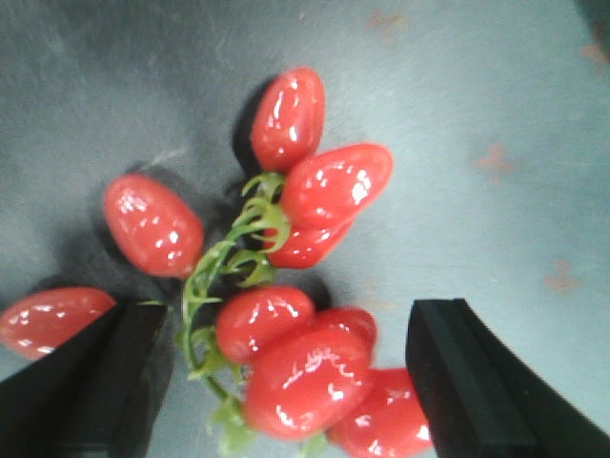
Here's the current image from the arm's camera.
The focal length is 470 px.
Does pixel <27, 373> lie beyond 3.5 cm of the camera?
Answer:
yes
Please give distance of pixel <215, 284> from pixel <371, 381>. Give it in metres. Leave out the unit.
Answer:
0.052
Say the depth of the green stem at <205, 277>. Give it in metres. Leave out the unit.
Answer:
0.124
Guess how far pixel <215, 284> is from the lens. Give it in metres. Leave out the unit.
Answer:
0.138
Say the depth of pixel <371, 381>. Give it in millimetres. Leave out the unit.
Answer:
112
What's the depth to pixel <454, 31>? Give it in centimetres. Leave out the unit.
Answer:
15.1
